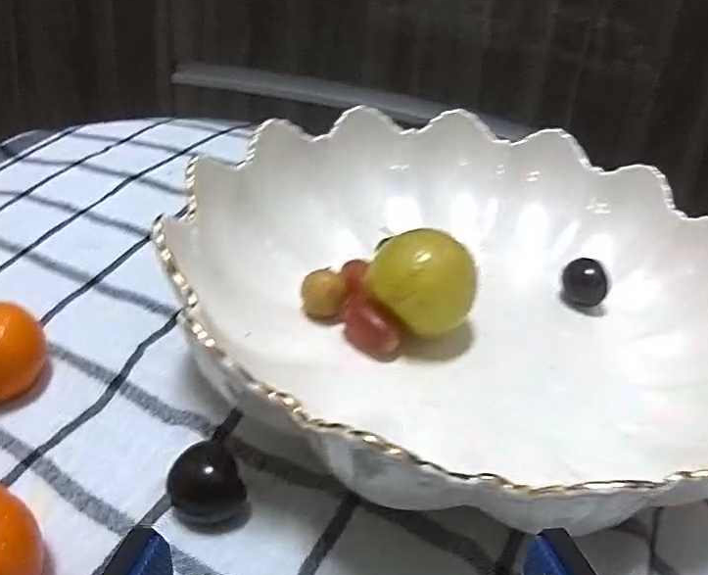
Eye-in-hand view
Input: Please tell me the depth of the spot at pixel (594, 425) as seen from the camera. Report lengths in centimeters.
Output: The range from the camera to the spot at pixel (594, 425) is 23.8 cm.
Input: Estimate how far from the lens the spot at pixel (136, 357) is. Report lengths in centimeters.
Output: From the lens, the spot at pixel (136, 357) is about 26.1 cm away.
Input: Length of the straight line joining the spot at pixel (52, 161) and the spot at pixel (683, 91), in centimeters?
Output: distance from the spot at pixel (52, 161) to the spot at pixel (683, 91) is roughly 67.7 cm
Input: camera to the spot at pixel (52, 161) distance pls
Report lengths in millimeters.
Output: From the viewpoint of this photo, the spot at pixel (52, 161) is 425 mm away.
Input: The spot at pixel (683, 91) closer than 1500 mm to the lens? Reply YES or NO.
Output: YES
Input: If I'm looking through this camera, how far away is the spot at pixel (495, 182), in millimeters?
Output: The z-distance from the camera to the spot at pixel (495, 182) is 361 mm.
